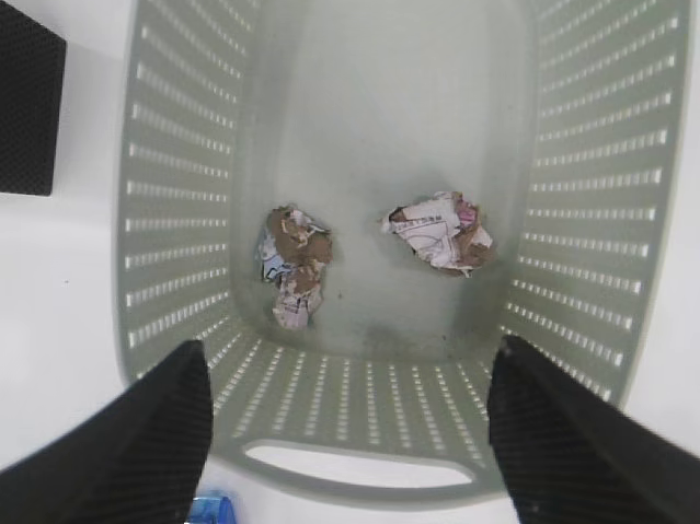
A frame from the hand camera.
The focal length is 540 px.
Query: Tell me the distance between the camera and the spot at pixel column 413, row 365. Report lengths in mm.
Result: 238 mm
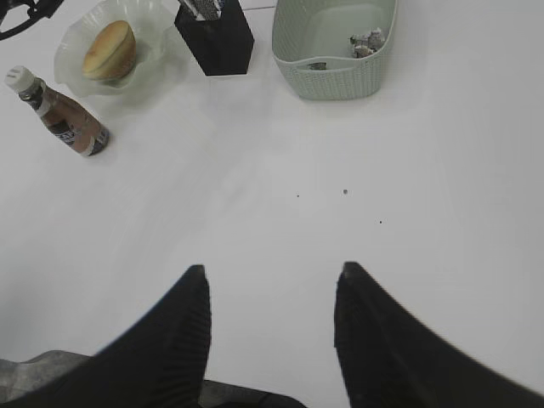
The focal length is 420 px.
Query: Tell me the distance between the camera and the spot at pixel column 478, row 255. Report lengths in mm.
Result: 446 mm
